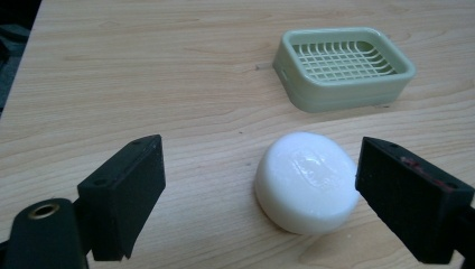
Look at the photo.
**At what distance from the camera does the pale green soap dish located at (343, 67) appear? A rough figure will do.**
About 25 centimeters from the camera.

